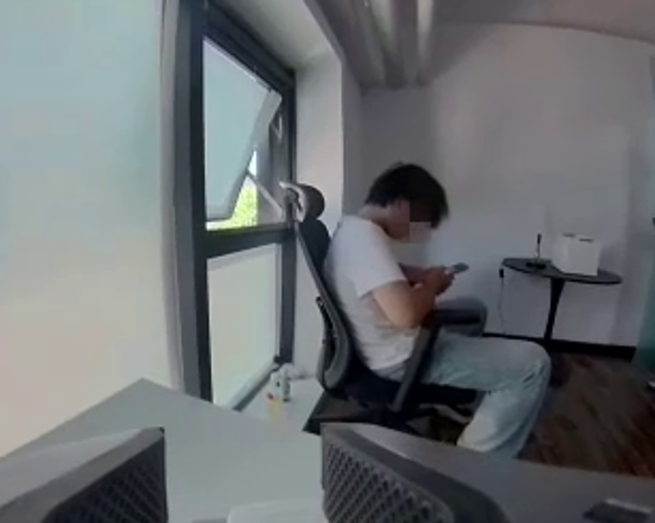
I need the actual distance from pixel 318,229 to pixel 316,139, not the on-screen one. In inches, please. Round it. 27 in.
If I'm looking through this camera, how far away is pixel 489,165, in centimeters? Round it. 230 cm.
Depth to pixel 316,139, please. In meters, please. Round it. 1.65 m.
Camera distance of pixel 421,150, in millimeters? 2403 mm.
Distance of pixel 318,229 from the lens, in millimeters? 1191 mm.
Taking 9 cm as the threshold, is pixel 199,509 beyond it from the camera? Yes.
